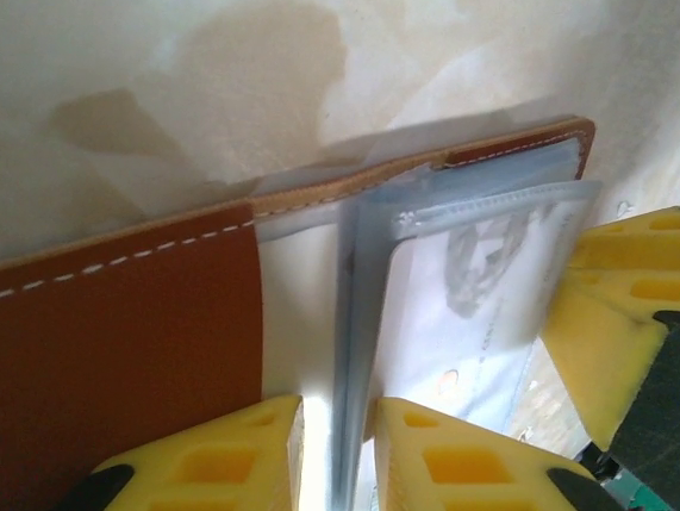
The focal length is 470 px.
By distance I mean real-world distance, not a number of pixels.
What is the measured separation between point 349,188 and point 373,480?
7.1 centimetres

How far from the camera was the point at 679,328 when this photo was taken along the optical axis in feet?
0.285

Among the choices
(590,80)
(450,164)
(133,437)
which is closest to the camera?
(133,437)

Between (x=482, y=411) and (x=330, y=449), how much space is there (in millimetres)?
51

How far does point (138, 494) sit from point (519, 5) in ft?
0.335

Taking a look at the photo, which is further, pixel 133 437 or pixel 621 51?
pixel 621 51

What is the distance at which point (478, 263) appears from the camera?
0.094 metres

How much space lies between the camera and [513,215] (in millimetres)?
94

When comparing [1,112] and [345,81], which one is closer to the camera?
[1,112]

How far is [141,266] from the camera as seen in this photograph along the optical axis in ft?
0.196

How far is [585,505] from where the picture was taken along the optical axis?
5.6 cm

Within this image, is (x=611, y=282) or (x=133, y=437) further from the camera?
(x=611, y=282)

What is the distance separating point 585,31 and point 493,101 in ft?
0.108

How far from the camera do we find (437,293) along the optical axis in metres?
0.090

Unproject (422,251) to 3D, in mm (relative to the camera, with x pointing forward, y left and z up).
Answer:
(81, -14, 1)

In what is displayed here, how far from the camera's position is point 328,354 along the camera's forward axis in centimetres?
9.0

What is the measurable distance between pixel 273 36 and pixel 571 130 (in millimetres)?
86

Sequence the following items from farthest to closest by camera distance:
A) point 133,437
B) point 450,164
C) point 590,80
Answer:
point 590,80 → point 450,164 → point 133,437

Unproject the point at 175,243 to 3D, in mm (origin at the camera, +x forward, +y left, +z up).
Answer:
(62, 22, 2)

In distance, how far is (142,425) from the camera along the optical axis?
0.227 feet

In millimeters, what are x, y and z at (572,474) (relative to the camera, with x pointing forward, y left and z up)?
(63, -31, -29)

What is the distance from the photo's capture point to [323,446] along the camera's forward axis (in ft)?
0.336

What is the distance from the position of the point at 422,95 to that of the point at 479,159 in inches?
0.79
